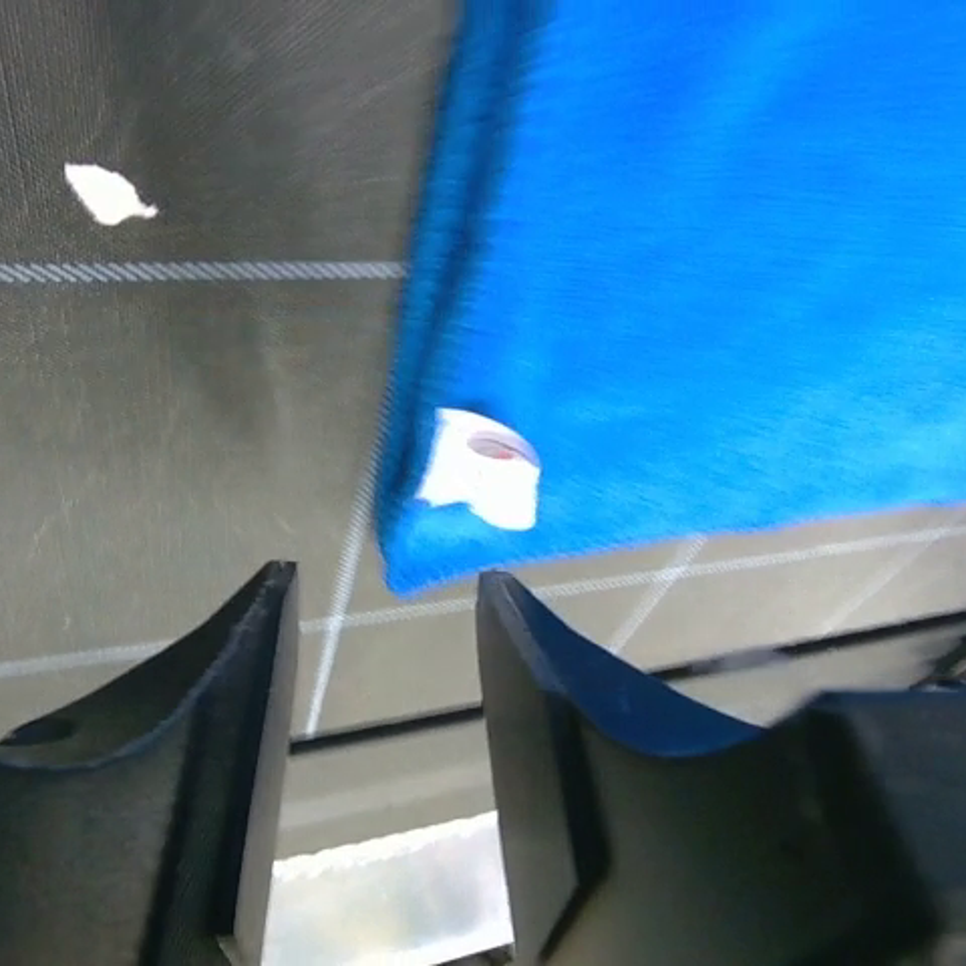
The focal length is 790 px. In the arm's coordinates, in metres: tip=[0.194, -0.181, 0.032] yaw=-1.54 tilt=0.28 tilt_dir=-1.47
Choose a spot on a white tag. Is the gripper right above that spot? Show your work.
White tag: pixel (486, 467)
Going straight down, the gripper lands at: (353, 485)
Gap right in the picture ≈ 0.022 m
Gap up in the picture ≈ 0.014 m
Picture right, in the arm's axes = (cos(yaw), sin(yaw)) = (cos(-1.54), sin(-1.54)) = (0.031, -1.000)
Picture up, in the arm's axes = (-sin(yaw), cos(yaw)) = (1.000, 0.031)
Move = gap right * picture right + gap up * picture up = 0.022 * (0.031, -1.000) + 0.014 * (1.000, 0.031) = (0.015, -0.022) m
Target = tip + move = (0.194, -0.181) + (0.015, -0.022) = (0.209, -0.203) m
Distance to move = sqrt(0.015^2 + (-0.022)^2) = 0.027 m
Lined up (within 0.02 m)? 0.027 >= 0.02, so no
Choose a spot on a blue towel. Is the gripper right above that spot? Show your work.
Blue towel: pixel (731, 240)
Going straight down, the gripper lands at: (353, 485)
Gap right in the picture ≈ 0.066 m
Gap up in the picture ≈ 0.052 m
Picture right, in the arm's axes = (cos(yaw), sin(yaw)) = (cos(-1.54), sin(-1.54)) = (0.031, -1.000)
Picture up, in the arm's axes = (-sin(yaw), cos(yaw)) = (1.000, 0.031)
Move = gap right * picture right + gap up * picture up = 0.066 * (0.031, -1.000) + 0.052 * (1.000, 0.031) = (0.054, -0.064) m
Target = tip + move = (0.194, -0.181) + (0.054, -0.064) = (0.248, -0.245) m
Distance to move = sqrt(0.054^2 + (-0.064)^2) = 0.084 m
Lined up (within 0.02 m)? 0.084 >= 0.02, so no
